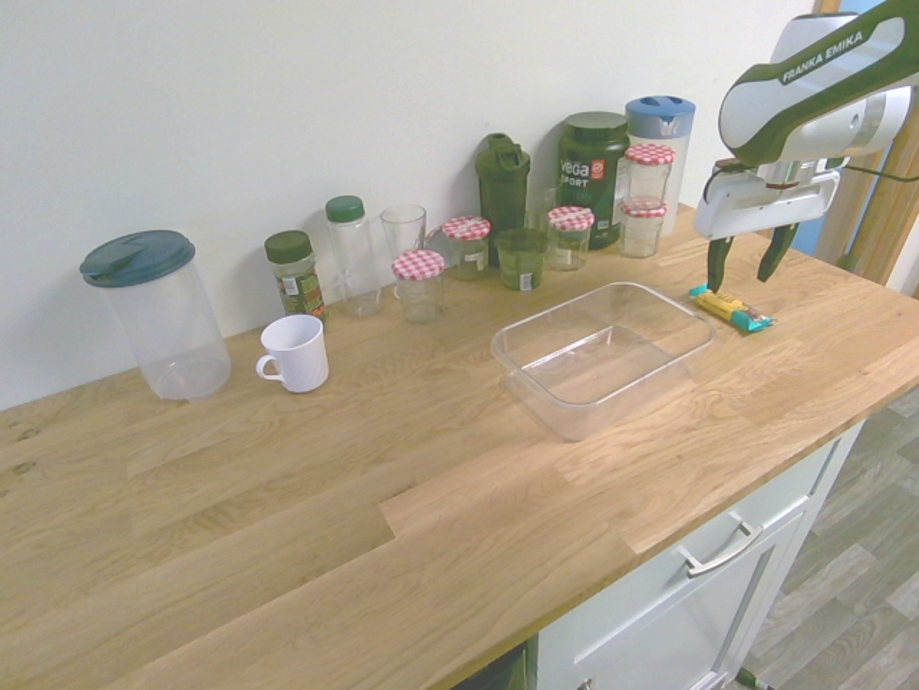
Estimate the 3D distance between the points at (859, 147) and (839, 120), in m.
0.050
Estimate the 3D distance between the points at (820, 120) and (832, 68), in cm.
8.7
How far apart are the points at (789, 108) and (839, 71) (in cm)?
5.4
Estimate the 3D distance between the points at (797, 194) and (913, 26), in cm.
35.4
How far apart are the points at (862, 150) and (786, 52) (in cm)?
14.0
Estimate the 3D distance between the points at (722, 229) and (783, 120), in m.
0.215
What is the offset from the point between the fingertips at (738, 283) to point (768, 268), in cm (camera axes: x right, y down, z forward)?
3.9, -2.2, -1.0
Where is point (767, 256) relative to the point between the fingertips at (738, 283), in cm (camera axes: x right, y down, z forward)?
3.6, -3.8, -1.2
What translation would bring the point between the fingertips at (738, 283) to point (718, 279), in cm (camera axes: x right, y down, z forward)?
-4.5, -0.2, -3.3
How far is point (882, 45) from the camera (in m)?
0.430
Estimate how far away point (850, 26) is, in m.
0.453
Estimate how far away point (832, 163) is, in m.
0.700
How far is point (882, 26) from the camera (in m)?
0.428
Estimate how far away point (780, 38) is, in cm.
63.2
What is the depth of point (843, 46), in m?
0.459
